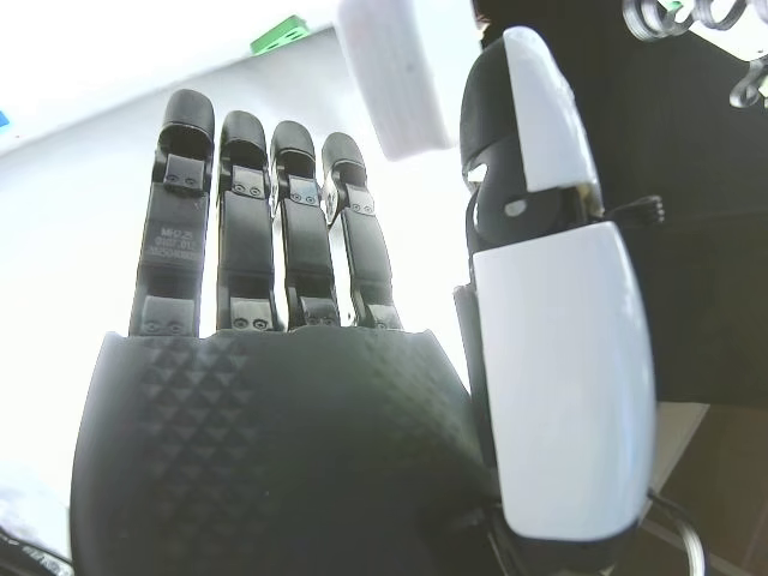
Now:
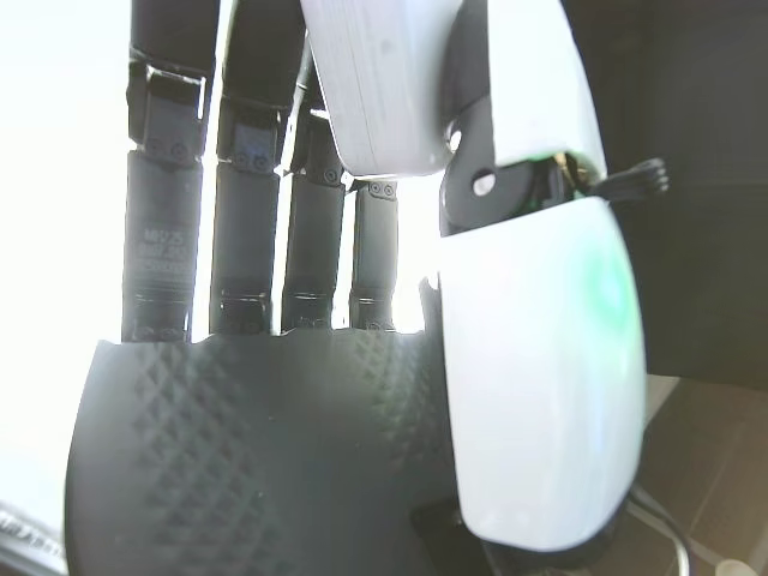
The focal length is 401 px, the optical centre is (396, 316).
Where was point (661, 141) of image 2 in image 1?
[626, 189]
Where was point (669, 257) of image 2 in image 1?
[654, 290]
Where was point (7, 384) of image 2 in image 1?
[66, 458]
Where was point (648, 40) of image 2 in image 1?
[598, 106]
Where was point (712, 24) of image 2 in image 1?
[652, 88]
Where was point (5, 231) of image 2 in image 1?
[64, 334]
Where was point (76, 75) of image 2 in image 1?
[116, 209]
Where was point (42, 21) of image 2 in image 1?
[90, 174]
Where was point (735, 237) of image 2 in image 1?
[712, 267]
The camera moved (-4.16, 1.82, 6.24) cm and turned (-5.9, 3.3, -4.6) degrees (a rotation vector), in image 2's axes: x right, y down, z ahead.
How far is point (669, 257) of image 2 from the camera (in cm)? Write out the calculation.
In image 1: (654, 290)
Lens distortion: small
Without the rotation = (654, 290) rotated by (5.9, -3.3, 4.6) degrees = (627, 269)
Parallax in x = 627 - 669 = -42 px
Pixels from centre = 627 - 396 = 231 px
Depth = (focal length · move right - pixels from centre · move ahead) / parallax = (401 · (-4.16) - 231 · 6.24) / (-42) = (-1668.16 - 1441.44) / (-42) = -3109.6 / (-42) = 74.0 cm
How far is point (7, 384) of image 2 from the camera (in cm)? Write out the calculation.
In image 1: (66, 458)
Lens distortion: too large to triangulate
Depth ≈ 31.5 cm
